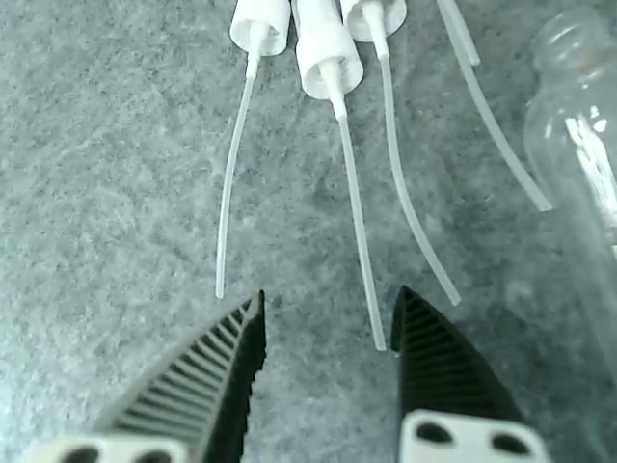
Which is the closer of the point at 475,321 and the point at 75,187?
the point at 475,321

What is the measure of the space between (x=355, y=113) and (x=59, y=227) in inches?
5.83

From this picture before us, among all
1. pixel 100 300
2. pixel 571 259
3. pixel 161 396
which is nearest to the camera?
pixel 161 396

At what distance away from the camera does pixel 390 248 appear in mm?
156

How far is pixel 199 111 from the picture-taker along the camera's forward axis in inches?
7.48

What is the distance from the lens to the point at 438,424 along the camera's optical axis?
0.252 ft

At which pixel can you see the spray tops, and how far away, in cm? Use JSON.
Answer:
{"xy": [328, 57], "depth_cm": 16.1}

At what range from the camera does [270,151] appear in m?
0.177

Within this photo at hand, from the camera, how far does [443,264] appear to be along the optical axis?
0.150 m

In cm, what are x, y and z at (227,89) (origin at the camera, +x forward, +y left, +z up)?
(18.7, 3.5, 6.4)

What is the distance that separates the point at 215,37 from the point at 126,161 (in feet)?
0.225

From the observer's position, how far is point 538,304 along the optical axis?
0.140 meters

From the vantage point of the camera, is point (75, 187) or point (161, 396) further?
point (75, 187)

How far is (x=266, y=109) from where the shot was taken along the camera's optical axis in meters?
0.180

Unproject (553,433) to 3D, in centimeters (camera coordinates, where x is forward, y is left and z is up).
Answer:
(13.1, -7.4, -5.9)

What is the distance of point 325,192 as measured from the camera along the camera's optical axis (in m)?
0.167

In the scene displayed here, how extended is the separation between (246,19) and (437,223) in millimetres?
111

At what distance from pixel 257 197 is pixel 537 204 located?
101 millimetres
